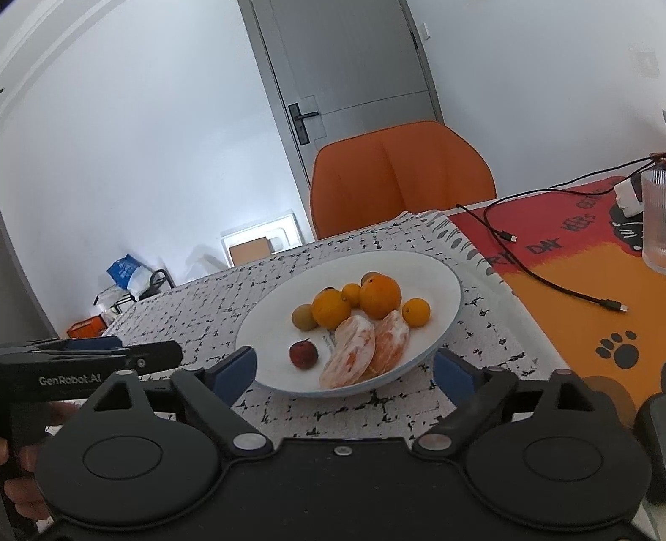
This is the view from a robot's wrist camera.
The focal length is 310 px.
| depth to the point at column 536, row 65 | 628 millimetres. |
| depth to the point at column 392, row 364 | 228 millimetres. |
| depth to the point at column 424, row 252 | 400 millimetres. |
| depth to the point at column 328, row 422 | 209 millimetres. |
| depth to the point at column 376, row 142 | 797 millimetres. |
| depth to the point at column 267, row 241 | 1772 millimetres. |
